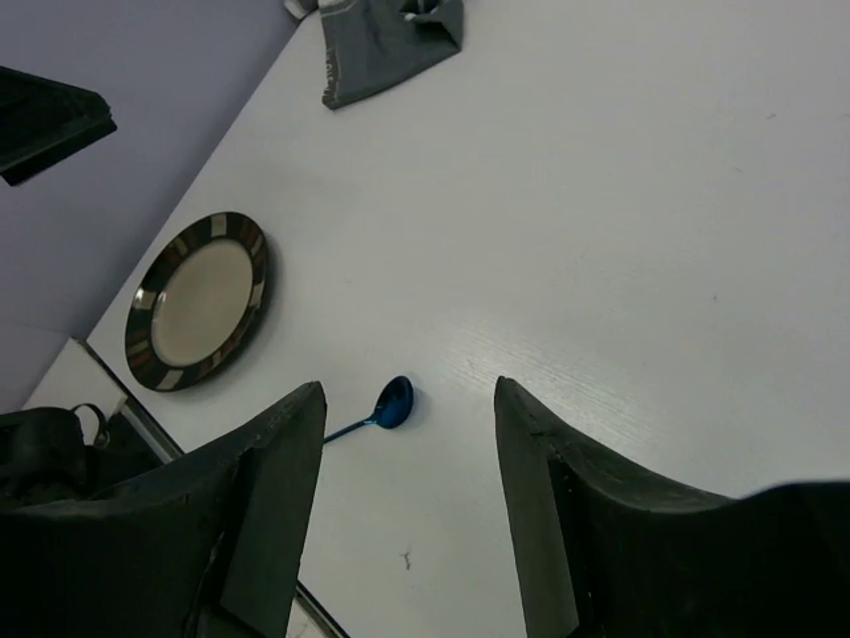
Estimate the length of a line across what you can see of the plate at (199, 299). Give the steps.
True size ≈ 22.3 cm
Edges: (144, 386), (253, 222)
Size in the image = √((253 − 144)² + (386 − 222)²) = 197 px
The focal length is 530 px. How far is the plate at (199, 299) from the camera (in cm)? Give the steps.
Depth = focal length × true size / size in the image = 530 × 22.3 / 197 = 60.0 cm
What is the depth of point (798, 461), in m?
0.307
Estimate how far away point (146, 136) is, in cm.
69.4
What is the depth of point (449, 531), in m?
0.388
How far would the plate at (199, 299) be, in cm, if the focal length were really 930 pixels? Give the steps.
Depth = focal length × true size / size in the image = 930 × 22.3 / 197 = 105.3 cm
